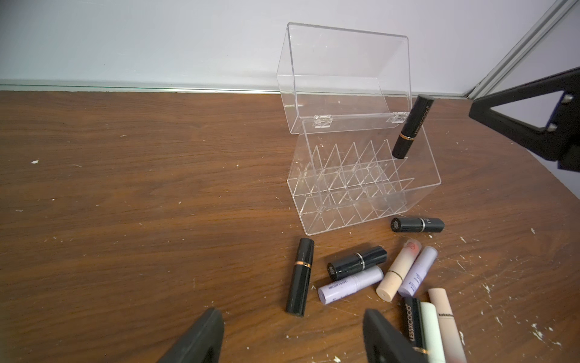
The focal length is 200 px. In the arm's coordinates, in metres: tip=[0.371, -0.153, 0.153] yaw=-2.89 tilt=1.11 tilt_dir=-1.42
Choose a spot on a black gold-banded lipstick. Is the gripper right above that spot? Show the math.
Black gold-banded lipstick: at (423, 101)
Where the gripper would land: (263, 335)
Gap right in the image ≈ 0.170 m
Gap up in the image ≈ 0.225 m
Image right, in the arm's axes = (cos(yaw), sin(yaw)) = (cos(-2.89), sin(-2.89)) = (-0.969, -0.249)
Image up, in the arm's axes = (-sin(yaw), cos(yaw)) = (0.249, -0.969)
Move = gap right × image right + gap up × image up = 0.170 × (-0.969, -0.249) + 0.225 × (0.249, -0.969) = (-0.109, -0.260) m
Goal = tip + move = (0.371, -0.153) + (-0.109, -0.260) = (0.262, -0.413) m
Distance to move = √((-0.109)² + (-0.260)²) = 0.282 m
Lined up (within 0.02 m)? 0.282 ≥ 0.02, so no
